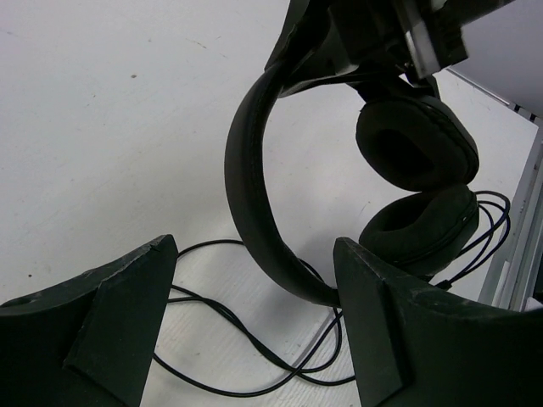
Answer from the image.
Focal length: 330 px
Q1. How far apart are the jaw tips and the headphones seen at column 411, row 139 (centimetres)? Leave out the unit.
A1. 14.9

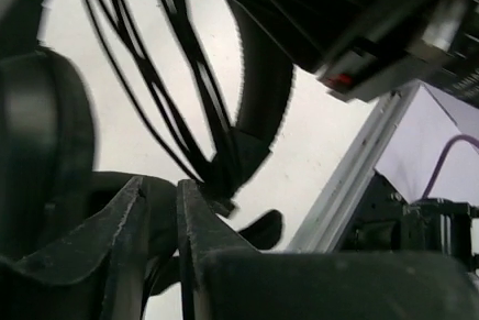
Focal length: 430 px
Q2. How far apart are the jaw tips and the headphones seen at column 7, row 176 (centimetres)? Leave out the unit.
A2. 5.1

